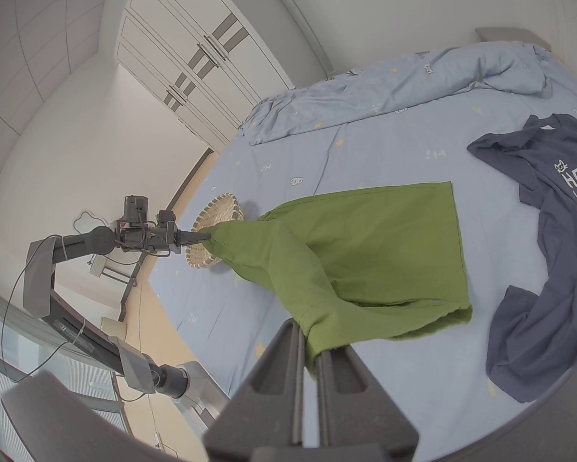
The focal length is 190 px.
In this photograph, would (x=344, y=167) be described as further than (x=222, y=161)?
No

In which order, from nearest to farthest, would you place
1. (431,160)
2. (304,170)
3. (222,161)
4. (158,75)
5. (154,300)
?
(431,160) → (304,170) → (222,161) → (158,75) → (154,300)

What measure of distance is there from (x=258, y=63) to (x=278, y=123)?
24.45 inches

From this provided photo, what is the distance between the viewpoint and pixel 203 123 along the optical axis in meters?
1.888

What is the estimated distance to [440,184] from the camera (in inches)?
12.51

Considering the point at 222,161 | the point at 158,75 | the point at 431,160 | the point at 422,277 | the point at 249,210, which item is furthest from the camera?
the point at 158,75

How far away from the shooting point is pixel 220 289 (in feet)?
1.870

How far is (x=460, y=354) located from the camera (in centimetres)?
18.6

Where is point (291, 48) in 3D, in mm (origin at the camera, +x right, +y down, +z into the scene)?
(-10, -1272, 1007)

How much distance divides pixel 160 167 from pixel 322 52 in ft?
9.776

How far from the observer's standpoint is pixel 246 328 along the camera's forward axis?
0.445 m

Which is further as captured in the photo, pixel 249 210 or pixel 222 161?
pixel 222 161

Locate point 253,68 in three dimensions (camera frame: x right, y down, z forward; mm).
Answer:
(-270, -1118, 1067)

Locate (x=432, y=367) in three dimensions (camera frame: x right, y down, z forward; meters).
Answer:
(0.209, 0.209, 0.202)

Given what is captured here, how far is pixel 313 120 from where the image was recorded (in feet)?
2.350

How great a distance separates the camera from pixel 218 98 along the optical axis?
145.8 centimetres

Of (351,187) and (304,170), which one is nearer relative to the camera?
(351,187)

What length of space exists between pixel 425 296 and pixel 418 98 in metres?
0.591

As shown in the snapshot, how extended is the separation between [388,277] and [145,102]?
12.582ft

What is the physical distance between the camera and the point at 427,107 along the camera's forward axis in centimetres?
42.9

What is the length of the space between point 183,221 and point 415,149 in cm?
115.5

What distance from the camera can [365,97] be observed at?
553 millimetres
